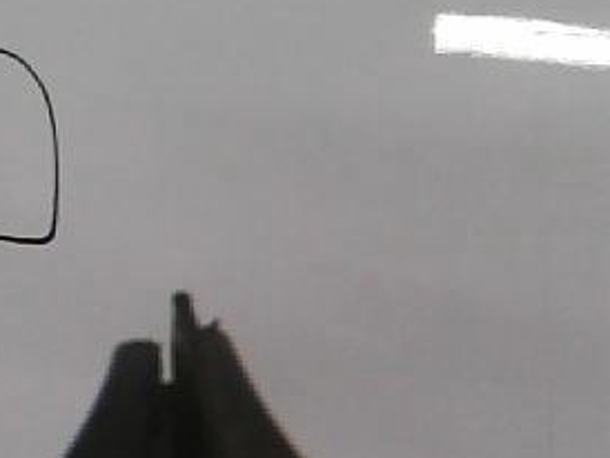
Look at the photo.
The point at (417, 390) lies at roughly 0.380m from the camera.
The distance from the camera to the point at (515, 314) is 0.371m.
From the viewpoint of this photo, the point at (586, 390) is 0.369m away.
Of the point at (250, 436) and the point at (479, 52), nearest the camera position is the point at (250, 436).
